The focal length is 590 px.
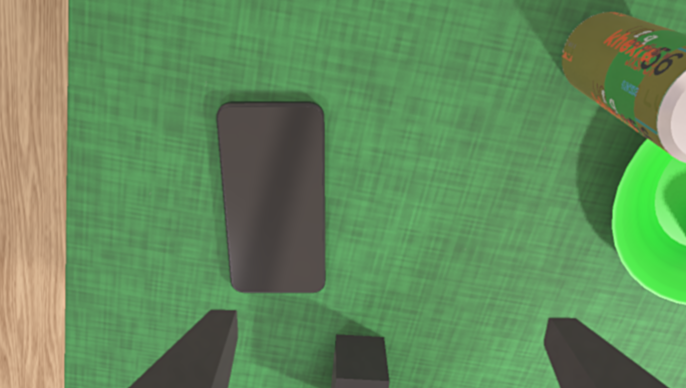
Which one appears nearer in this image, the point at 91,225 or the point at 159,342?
the point at 91,225

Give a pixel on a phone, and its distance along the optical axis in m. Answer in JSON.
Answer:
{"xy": [274, 195], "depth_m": 0.423}

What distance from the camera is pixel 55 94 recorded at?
111.5 cm

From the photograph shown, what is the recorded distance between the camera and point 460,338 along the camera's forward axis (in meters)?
0.491

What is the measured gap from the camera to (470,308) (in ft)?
1.568

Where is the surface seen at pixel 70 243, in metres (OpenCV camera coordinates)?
(-0.208, 0.038, 0.447)

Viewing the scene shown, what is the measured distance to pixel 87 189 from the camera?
42.8cm

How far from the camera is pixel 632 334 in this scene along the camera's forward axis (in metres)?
0.491

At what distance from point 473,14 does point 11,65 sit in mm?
1007

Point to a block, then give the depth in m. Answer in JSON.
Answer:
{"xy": [358, 381], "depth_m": 0.442}

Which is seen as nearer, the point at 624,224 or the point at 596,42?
the point at 596,42

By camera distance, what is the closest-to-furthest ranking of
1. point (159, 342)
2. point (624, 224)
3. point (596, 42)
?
1. point (596, 42)
2. point (624, 224)
3. point (159, 342)

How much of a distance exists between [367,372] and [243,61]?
0.245 metres

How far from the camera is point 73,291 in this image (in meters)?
0.466

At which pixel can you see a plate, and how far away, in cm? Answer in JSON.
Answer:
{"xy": [669, 219], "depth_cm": 44.2}

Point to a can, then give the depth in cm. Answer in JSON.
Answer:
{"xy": [665, 85], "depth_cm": 27.3}

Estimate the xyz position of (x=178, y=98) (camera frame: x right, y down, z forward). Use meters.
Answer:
(-0.113, -0.065, 0.401)

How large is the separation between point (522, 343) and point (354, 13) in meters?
0.300

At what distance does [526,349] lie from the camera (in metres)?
0.496

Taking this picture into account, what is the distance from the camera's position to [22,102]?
112.1 centimetres

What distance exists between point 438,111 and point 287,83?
4.15 inches
